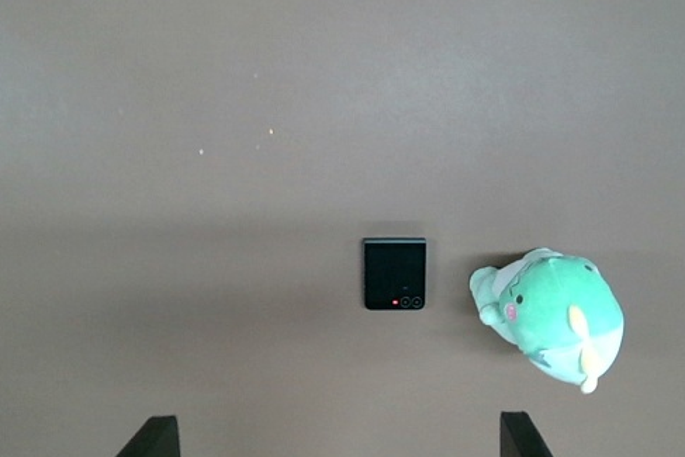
**For the green plush toy, what's the left/right correction for the gripper?
[a] left by 165 mm
[b] right by 165 mm**
b

**The green plush toy: still ahead of the fingertips after they advance 500 mm in the direction they face?
[a] No
[b] Yes**
a

